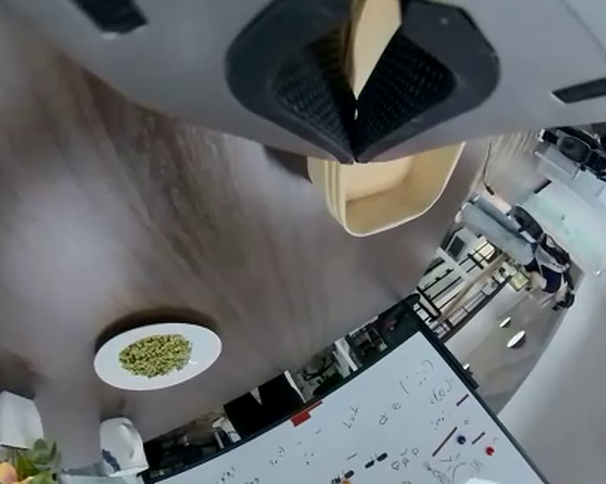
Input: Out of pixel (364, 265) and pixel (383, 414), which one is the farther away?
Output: pixel (383, 414)
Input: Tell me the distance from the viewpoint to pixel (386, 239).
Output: 33.8 centimeters
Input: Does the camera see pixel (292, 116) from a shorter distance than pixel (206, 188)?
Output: yes
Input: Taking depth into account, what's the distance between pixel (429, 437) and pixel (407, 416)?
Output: 10.9 centimeters
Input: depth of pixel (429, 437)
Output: 48.8 centimeters
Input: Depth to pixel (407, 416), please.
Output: 55.4 centimeters
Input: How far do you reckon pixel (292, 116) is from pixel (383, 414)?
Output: 83.1 centimeters
